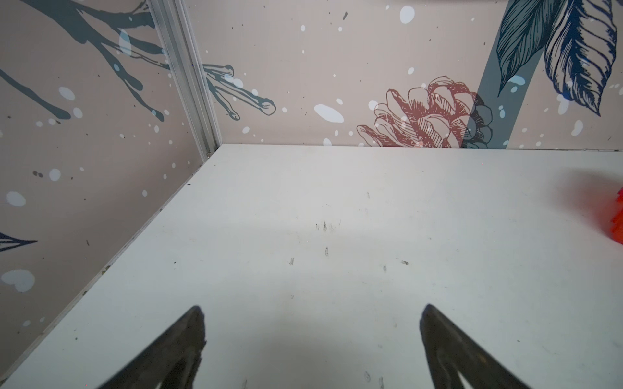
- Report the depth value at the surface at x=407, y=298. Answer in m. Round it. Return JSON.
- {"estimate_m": 0.20}
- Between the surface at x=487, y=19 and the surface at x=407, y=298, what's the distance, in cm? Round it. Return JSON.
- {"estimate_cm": 44}
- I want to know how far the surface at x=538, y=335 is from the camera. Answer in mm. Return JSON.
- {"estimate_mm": 178}
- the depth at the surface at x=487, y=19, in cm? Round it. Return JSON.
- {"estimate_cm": 36}
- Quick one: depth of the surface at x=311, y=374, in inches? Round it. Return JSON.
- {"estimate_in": 6}
